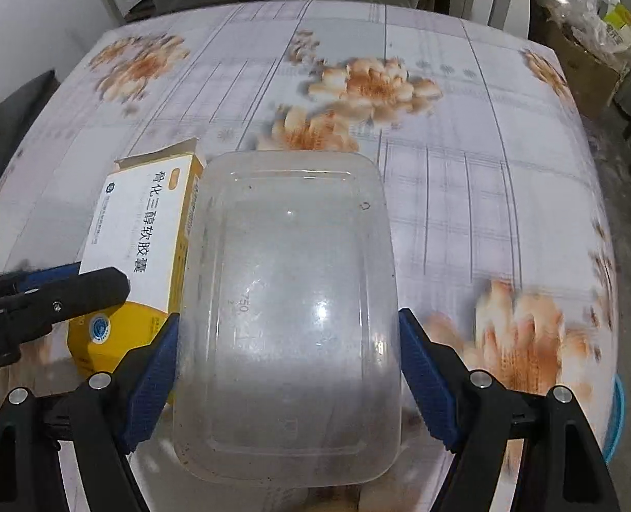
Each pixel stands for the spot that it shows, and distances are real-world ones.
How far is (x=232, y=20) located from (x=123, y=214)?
0.313m

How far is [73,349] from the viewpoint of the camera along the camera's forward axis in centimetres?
12.3

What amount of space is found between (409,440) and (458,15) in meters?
1.473

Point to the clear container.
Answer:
[292,308]

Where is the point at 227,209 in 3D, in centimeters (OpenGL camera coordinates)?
(-3.5, 1.8, -12.3)

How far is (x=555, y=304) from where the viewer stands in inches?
6.05

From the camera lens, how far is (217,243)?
0.118 meters

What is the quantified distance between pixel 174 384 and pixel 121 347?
50 millimetres

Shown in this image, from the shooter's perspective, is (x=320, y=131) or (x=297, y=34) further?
(x=297, y=34)

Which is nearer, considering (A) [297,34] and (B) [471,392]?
(B) [471,392]

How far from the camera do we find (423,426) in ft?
0.451

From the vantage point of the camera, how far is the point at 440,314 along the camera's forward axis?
0.160 m

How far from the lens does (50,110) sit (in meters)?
0.278

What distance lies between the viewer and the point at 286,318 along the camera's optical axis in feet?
0.358

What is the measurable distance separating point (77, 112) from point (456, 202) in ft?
1.296

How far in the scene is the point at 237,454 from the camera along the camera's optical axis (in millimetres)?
90

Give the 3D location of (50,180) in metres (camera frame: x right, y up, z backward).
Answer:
(-0.254, 0.070, -0.220)

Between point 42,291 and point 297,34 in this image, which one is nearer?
point 42,291
